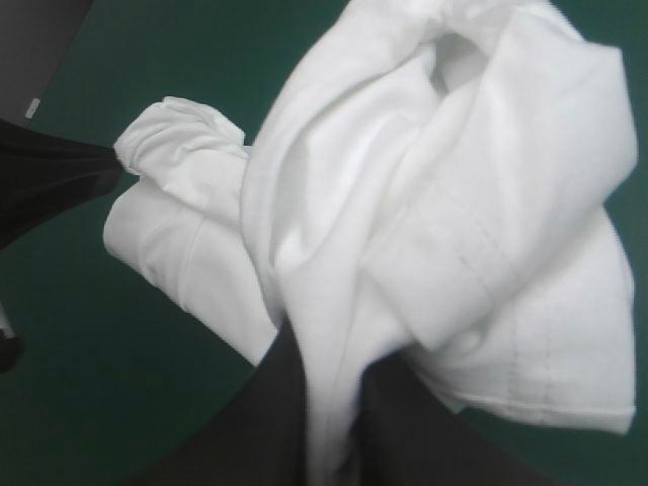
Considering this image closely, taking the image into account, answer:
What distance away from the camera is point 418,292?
3.88 inches

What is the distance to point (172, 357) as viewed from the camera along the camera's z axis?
0.39 m

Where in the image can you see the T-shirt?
[434, 172]

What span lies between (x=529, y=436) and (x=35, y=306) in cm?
47.1

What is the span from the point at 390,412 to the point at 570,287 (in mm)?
64

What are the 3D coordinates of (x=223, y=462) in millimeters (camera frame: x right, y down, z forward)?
(-13, 31, 64)

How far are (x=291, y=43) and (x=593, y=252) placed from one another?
1.156 ft

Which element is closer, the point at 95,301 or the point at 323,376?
the point at 323,376

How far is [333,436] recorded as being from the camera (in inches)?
3.67

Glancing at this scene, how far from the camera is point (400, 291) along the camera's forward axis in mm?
99

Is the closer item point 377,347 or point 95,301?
point 377,347

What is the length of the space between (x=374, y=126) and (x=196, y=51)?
0.42 m

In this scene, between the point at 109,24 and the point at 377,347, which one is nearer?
the point at 377,347

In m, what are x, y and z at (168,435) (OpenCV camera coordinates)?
(-0.110, 0.155, 0.361)

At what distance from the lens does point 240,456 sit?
0.07 metres

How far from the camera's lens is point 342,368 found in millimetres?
93

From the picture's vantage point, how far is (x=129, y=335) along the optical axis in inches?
16.54

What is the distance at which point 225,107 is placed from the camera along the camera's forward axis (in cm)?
44.3
